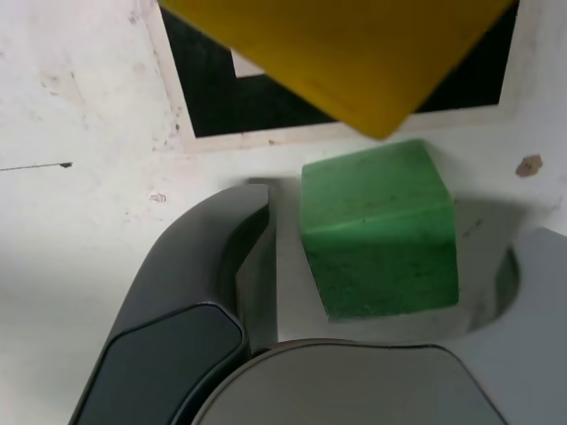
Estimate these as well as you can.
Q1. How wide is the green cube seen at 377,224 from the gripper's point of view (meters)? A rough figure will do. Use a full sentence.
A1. To grasp the green cube seen at 377,224, the gripper must open about 0.04 m.

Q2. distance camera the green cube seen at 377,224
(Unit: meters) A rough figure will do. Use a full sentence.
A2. The distance between the lens and the green cube seen at 377,224 is 0.10 m.

